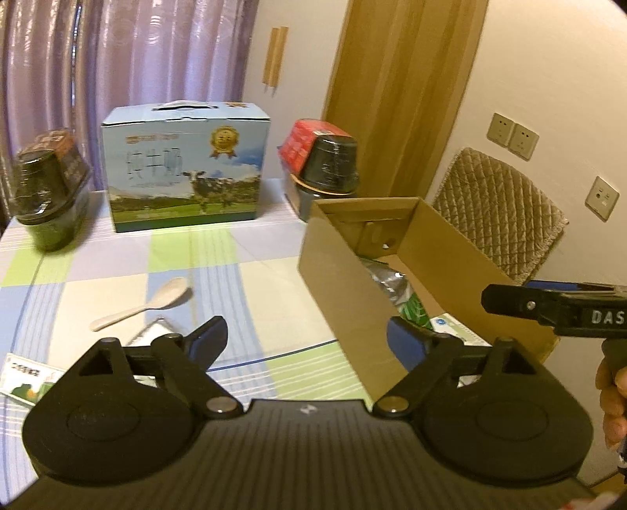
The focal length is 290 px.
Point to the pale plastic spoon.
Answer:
(145, 304)

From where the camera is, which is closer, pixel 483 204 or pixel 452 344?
pixel 452 344

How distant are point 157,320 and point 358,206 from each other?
0.316 m

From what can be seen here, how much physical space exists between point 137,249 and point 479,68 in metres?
1.056

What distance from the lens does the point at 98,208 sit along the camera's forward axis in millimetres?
480

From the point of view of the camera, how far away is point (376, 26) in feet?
1.757

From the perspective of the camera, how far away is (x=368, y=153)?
0.781 metres

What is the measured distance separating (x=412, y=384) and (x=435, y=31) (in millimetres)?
889

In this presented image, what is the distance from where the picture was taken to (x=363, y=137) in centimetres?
73.8

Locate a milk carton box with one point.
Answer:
(184, 164)

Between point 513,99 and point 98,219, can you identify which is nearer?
point 98,219

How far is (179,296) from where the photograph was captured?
1.180 feet

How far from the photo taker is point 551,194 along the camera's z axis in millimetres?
591

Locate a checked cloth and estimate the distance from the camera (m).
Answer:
(243, 282), 0.426 m

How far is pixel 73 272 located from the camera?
13.78 inches

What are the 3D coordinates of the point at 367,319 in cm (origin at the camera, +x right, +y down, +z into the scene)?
(6.3, 7.4, 30.4)

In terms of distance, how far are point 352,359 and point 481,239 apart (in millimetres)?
641

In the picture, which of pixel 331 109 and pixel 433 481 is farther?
pixel 331 109

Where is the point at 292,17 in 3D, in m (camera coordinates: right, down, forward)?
(-0.053, -0.741, 0.716)

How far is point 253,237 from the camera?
51.1cm
